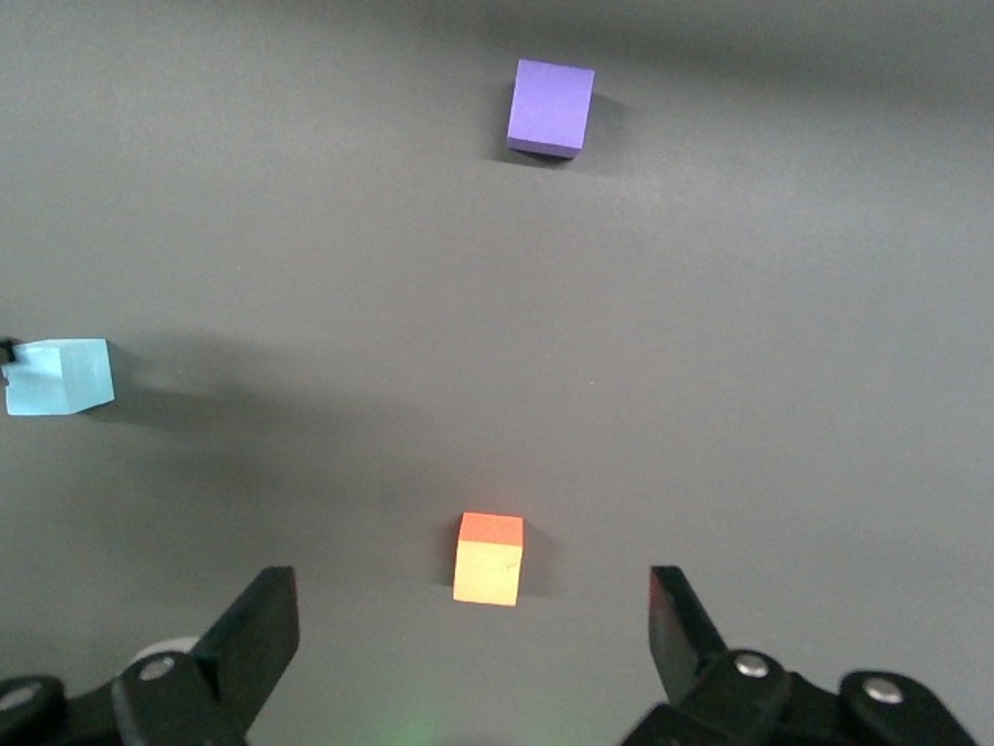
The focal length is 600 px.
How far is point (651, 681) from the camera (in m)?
0.647
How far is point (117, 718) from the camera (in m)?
0.097
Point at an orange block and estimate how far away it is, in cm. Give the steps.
Pixel: (490, 558)
Opposite edges: (483, 603), (493, 513)
Size in the image = sqrt((493 - 483)**2 + (603 - 513)**2) = 91 px
Real size ~ 8.5 cm
Depth = focal length * real size / size in the image = 600 * 8.5 / 91 = 56.0 cm
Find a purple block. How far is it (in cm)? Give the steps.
Pixel: (552, 109)
Opposite edges: (512, 103), (587, 116)
Size in the image = sqrt((587 - 512)**2 + (116 - 103)**2) = 76 px
Real size ~ 6.1 cm
Depth = focal length * real size / size in the image = 600 * 6.1 / 76 = 48.2 cm
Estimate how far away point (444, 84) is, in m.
0.529
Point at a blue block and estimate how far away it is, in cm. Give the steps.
Pixel: (59, 379)
Opposite edges: (53, 339), (61, 415)
Size in the image = sqrt((61 - 53)**2 + (415 - 339)**2) = 76 px
Real size ~ 6.9 cm
Depth = focal length * real size / size in the image = 600 * 6.9 / 76 = 54.5 cm
